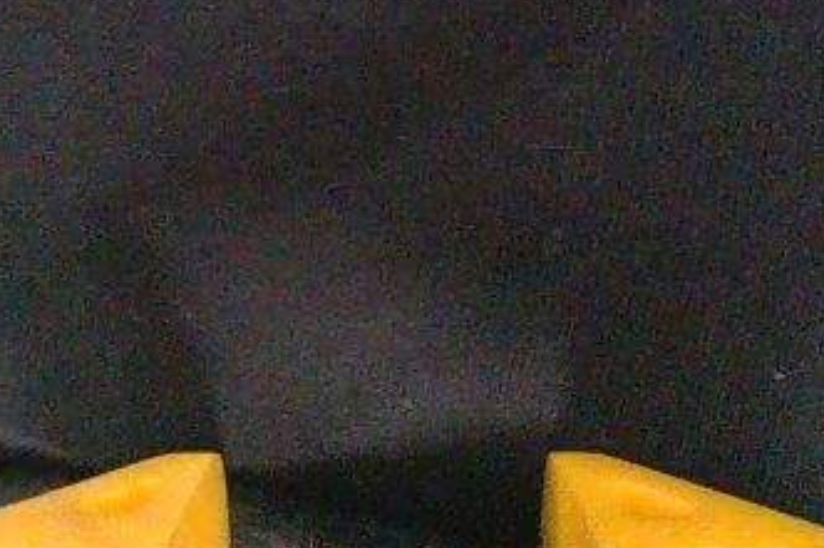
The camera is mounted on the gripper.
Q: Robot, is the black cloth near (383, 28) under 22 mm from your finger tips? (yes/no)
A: No
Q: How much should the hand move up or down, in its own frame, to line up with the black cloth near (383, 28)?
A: 45 mm up
